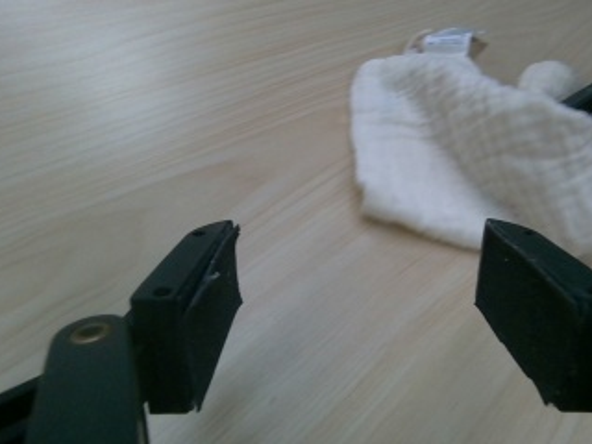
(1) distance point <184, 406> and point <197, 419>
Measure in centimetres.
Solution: 6.8 centimetres
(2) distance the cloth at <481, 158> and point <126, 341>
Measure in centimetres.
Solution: 19.1 centimetres
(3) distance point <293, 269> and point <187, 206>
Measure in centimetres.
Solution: 5.4 centimetres
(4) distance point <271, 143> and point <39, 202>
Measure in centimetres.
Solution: 10.5 centimetres
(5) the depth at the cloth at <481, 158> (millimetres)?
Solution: 203 millimetres
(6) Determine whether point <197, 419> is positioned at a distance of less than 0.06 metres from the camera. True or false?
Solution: false
